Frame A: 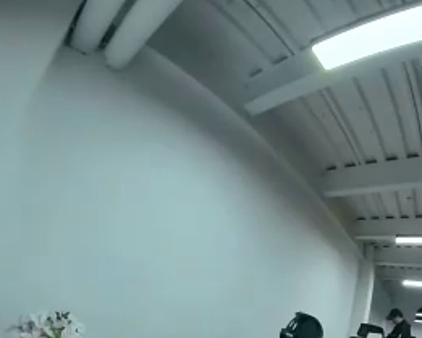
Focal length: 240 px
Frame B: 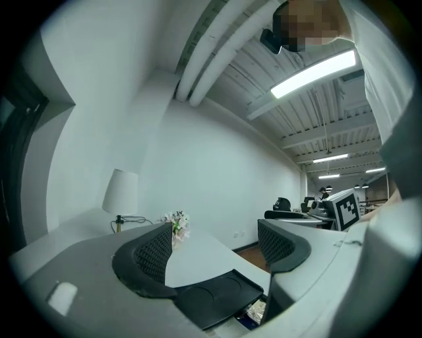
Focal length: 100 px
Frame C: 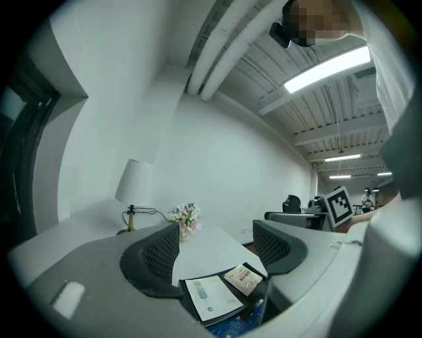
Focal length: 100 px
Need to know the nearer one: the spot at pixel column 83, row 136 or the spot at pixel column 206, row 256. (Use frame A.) The spot at pixel column 83, row 136
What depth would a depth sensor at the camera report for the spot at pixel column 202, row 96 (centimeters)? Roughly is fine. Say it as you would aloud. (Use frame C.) One hundred thirty centimetres
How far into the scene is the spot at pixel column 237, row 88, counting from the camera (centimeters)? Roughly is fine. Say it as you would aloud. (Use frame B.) One hundred forty-five centimetres
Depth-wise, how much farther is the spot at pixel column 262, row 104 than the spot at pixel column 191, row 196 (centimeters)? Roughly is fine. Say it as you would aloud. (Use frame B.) Twenty-two centimetres
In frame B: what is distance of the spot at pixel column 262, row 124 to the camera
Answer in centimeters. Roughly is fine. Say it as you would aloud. Two hundred twenty centimetres
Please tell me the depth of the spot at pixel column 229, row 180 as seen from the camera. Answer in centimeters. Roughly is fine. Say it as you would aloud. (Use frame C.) One hundred forty-six centimetres
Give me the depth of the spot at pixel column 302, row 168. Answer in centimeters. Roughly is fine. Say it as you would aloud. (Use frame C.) Two hundred eighty-one centimetres
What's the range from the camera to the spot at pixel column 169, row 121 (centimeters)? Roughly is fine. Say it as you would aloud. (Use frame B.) One hundred nineteen centimetres
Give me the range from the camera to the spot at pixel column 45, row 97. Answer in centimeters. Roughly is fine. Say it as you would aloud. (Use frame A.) One hundred sixteen centimetres
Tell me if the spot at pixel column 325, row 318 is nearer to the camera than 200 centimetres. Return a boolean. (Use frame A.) False
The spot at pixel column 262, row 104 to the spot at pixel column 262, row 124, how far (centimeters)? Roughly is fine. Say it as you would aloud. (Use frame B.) Eighty-one centimetres
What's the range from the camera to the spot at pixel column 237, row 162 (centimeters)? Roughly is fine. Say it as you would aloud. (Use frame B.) One hundred seventy-one centimetres
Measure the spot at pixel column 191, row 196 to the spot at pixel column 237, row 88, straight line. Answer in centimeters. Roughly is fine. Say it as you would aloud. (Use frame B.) One hundred ninety-five centimetres
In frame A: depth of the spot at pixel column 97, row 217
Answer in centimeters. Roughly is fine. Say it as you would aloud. One hundred eighteen centimetres
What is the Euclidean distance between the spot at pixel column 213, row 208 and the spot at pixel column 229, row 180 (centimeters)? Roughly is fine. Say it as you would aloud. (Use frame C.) Forty-eight centimetres
